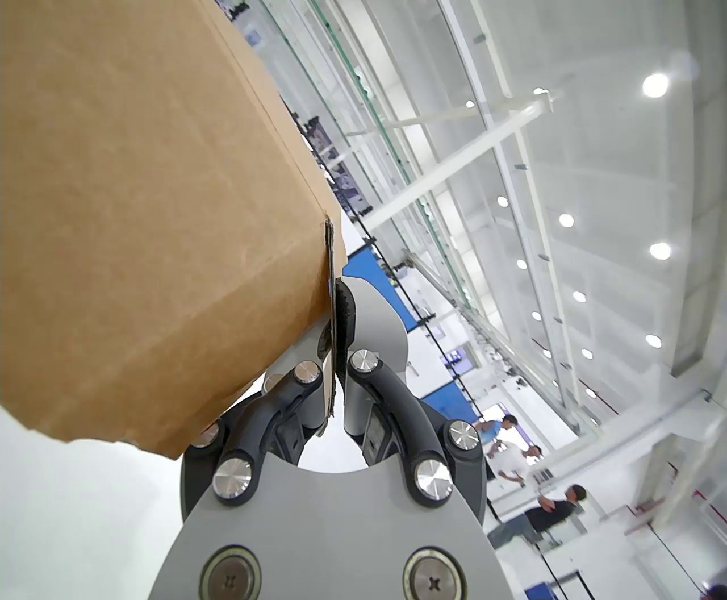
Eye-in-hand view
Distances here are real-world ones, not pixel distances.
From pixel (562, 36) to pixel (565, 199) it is seven feet.
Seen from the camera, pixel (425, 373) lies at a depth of fourteen feet.
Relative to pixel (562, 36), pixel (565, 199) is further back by four feet.
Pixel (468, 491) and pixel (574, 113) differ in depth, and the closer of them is pixel (468, 491).
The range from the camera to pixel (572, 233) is thirteen feet.
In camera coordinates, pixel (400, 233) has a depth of twenty feet.
